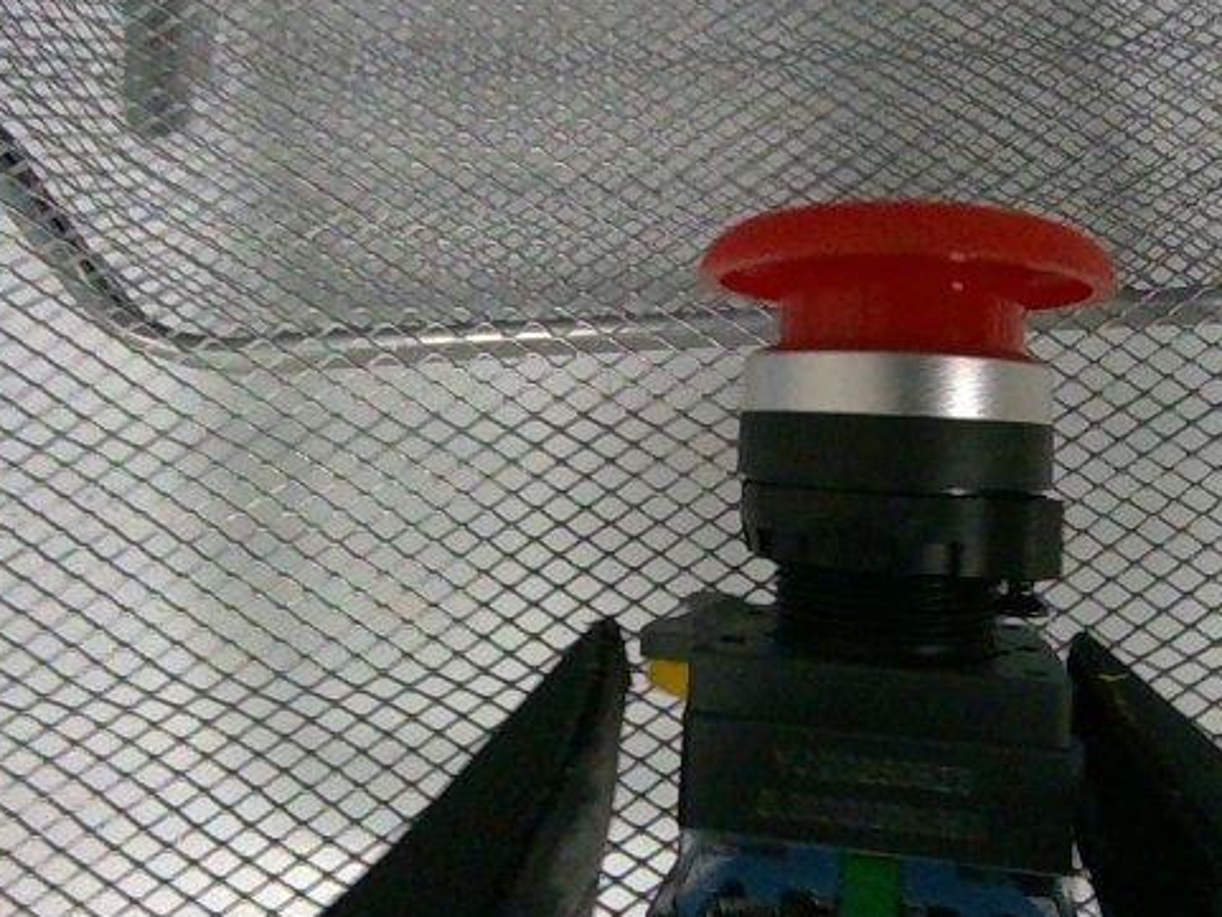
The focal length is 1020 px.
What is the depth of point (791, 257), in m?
0.098
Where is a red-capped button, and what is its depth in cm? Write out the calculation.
Position in the image: (915, 273)
Edges: (702, 269), (1116, 285)
Span in pixels = √((1116 - 702)² + (285 - 269)²) = 414 px
True span ≈ 4.2 cm
Distance from the camera = focal length · true span / span in pixels = 1020 · 4.2 / 414 = 10.3 cm
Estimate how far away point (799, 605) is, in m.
0.095
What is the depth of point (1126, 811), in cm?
8.9
